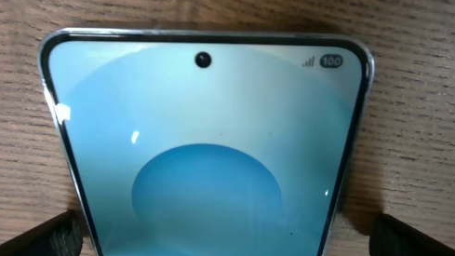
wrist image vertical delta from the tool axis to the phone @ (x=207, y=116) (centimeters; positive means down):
-4
